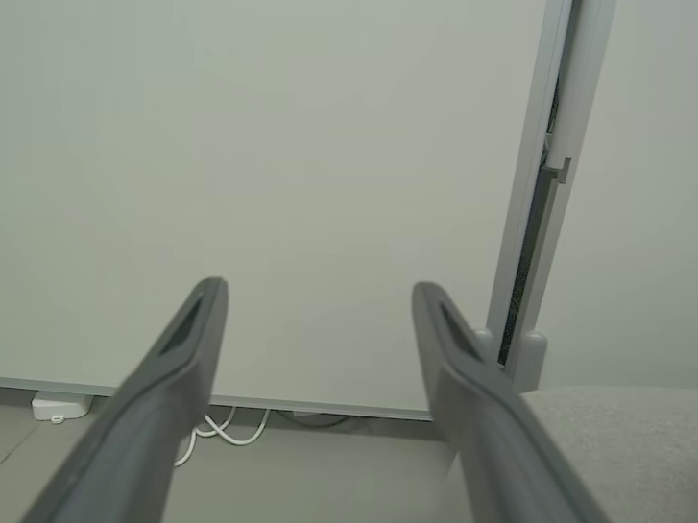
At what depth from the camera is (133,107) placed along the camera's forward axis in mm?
605

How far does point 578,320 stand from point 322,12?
553 millimetres

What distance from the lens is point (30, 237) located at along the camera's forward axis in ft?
2.227

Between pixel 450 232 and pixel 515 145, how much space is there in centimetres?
13.9

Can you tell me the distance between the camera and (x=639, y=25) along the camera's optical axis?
0.552 metres

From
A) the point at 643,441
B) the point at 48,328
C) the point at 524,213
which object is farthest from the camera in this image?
the point at 48,328

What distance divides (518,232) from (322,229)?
0.892 ft

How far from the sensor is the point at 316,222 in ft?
2.162

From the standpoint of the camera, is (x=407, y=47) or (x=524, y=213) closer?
(x=407, y=47)

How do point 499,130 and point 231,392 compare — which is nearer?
point 499,130

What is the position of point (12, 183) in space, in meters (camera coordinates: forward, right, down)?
(0.647, -0.487, -0.113)

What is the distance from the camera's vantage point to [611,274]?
0.675 metres

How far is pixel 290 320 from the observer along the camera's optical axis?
0.720 meters

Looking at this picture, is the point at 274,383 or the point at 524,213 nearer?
the point at 524,213

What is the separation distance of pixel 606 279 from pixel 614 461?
0.406 metres

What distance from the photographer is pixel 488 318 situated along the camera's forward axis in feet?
2.331

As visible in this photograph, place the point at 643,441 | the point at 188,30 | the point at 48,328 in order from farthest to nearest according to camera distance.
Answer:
the point at 48,328, the point at 188,30, the point at 643,441

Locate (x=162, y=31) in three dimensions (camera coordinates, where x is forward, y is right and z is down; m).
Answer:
(0.570, -0.231, -0.285)

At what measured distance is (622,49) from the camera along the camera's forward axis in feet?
1.848

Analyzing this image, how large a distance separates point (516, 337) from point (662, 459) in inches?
15.74

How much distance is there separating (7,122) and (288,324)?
1.597 feet

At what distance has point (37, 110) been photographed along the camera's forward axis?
0.608 meters

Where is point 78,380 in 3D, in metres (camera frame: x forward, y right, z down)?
(0.778, -0.468, 0.206)
